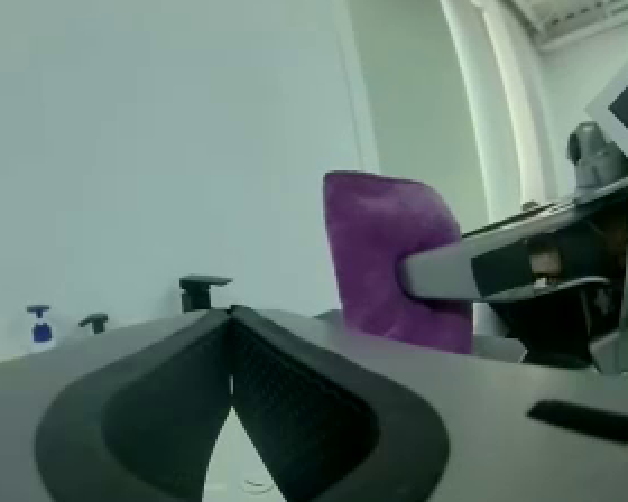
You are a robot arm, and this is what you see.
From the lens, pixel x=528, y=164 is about 2.827 m away.
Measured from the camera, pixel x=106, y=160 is 0.535 m away.
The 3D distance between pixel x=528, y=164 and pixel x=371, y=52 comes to 2.223 m.
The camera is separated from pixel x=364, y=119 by 1.062 m.
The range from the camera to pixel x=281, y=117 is 0.819 m.
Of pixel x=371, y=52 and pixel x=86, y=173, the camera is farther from pixel x=371, y=52.
